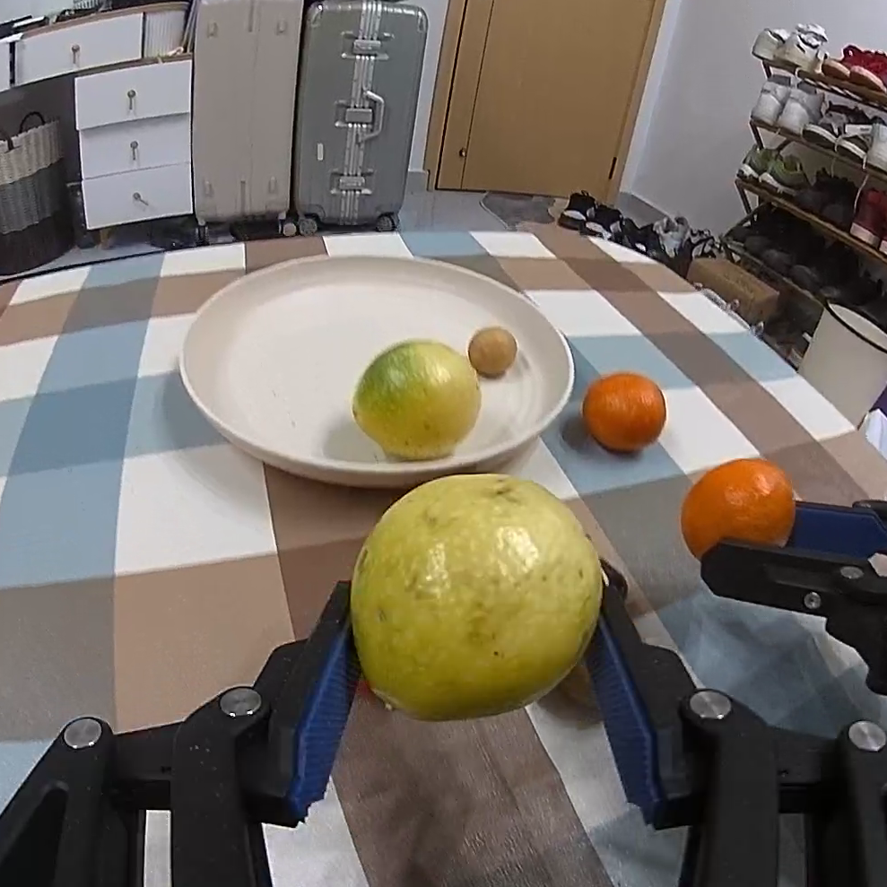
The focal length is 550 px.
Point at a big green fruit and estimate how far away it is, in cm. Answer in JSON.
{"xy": [478, 578], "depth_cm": 9.6}
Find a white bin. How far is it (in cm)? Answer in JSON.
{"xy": [851, 359], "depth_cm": 116.5}
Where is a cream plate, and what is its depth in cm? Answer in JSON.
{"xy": [278, 351], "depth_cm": 31.7}
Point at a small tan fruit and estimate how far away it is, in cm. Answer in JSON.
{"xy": [492, 346], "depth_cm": 32.1}
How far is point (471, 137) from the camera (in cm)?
218.1
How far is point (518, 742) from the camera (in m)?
0.176
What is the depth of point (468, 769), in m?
0.166
